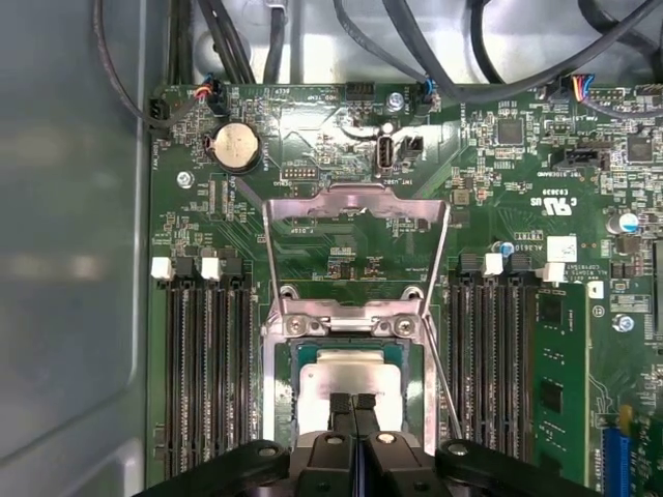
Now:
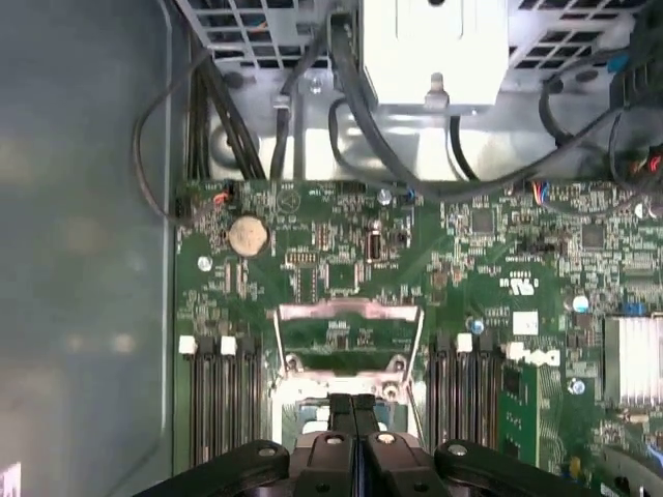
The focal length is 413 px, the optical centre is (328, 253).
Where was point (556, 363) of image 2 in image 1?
[599, 296]
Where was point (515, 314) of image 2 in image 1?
[550, 238]
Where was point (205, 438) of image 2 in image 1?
[184, 382]
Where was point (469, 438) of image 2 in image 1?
[498, 384]
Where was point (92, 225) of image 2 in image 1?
[31, 79]
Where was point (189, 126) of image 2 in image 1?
[169, 32]
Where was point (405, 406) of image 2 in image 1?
[421, 346]
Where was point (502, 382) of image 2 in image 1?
[538, 313]
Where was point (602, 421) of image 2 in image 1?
[654, 365]
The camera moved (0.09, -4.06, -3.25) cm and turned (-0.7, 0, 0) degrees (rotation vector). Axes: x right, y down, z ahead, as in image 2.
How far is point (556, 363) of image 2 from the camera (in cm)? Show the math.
Same point in image 1: (599, 296)
Lens distortion: small
With the camera's turn undone = (599, 296) rotated by (0.7, 0, 0) degrees = (599, 291)
Shift in y = 291 − 363 = -72 px
Pixels from centre = 291 − 253 = 38 px
Depth = (focal length × move down − pixels from centre × move ahead) / shift = (413 × (-4.06) − 38 × (-3.25)) / (-72) = (-1676.78 − (-123.5)) / (-72) = -1553.28 / (-72) = 21.6 cm
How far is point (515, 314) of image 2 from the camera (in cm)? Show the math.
Same point in image 1: (550, 238)
Lens distortion: small
With the camera's turn undone = (550, 238) rotated by (0.7, 0, 0) degrees = (550, 233)
Shift in y = 233 − 314 = -81 px
Pixels from centre = 233 − 253 = -20 px
Depth = (focal length × move down − pixels from centre × move ahead) / shift = (413 × (-4.06) − (-20) × (-3.25)) / (-81) = (-1676.78 − 65) / (-81) = -1741.78 / (-81) = 21.5 cm
